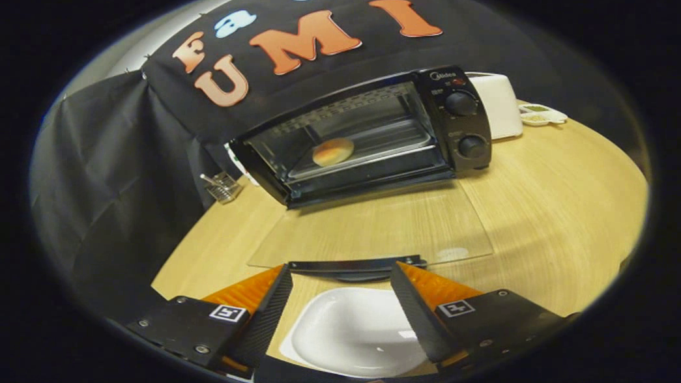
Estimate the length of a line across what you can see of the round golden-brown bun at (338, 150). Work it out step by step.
True size ~ 7.5 cm
Opposite edges: (312, 159), (354, 145)
Apparent size = sqrt((354 - 312)**2 + (159 - 145)**2) = 44 px
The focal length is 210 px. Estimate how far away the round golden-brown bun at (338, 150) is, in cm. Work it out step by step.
Distance = focal length * true size / apparent size = 210 * 7.5 / 44 = 35.8 cm
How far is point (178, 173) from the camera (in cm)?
110.5
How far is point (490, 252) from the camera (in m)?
0.168
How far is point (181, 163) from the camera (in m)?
1.123
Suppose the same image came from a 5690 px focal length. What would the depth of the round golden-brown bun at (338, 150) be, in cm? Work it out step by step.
Distance = focal length * true size / apparent size = 5690 * 7.5 / 44 = 969.9 cm
